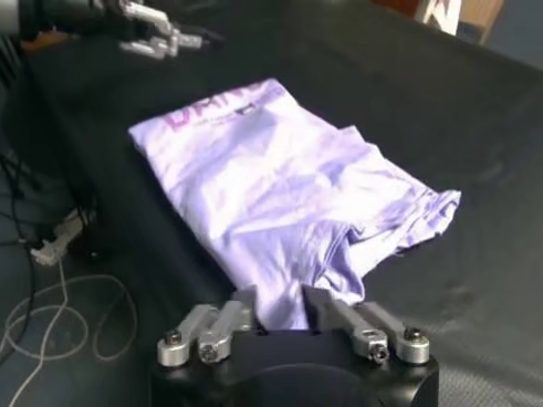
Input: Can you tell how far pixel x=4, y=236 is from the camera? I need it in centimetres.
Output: 123.8
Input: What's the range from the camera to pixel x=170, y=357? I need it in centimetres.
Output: 14.2
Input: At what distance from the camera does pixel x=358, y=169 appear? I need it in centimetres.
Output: 33.5
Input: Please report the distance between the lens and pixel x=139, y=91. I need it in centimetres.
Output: 48.0
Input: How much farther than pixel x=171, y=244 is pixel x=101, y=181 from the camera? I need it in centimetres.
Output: 5.2
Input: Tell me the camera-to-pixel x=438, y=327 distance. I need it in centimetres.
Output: 26.8
